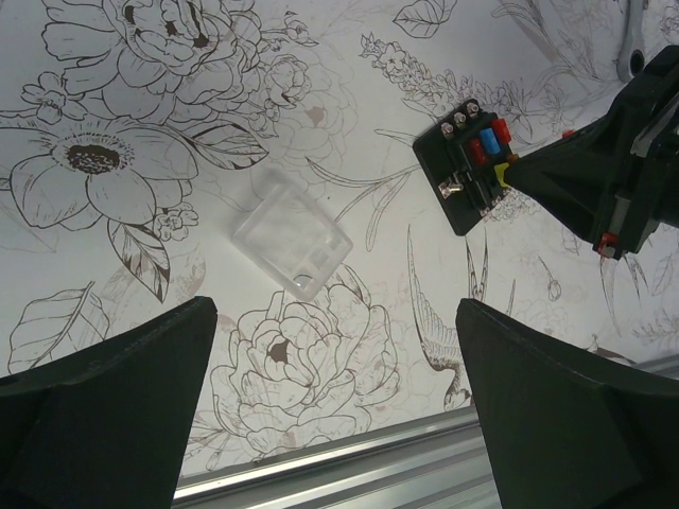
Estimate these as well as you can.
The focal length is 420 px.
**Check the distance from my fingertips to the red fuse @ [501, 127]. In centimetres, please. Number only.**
23.0

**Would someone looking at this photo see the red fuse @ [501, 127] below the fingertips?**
no

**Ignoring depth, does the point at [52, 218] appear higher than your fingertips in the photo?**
yes

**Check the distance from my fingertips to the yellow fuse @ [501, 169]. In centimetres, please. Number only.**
22.4

